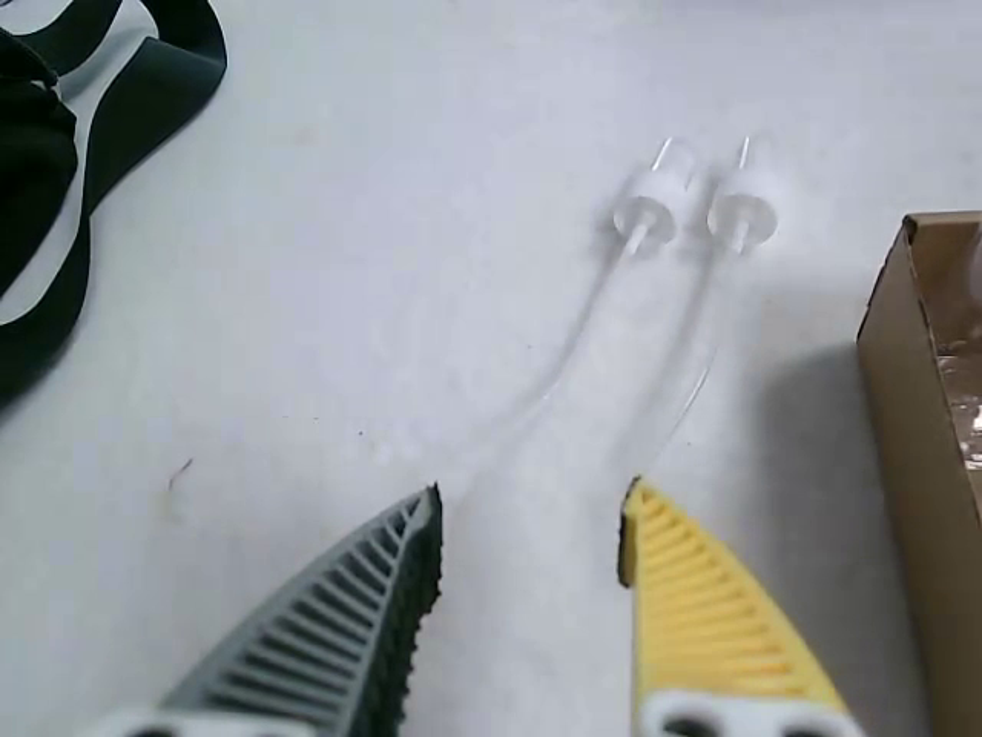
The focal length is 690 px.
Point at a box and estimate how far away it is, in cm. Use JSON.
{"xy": [922, 321], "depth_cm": 17.2}
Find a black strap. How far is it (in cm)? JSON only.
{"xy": [172, 76], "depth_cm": 34.8}
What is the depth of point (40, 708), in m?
0.199
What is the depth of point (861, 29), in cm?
32.8
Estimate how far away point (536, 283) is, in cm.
26.6
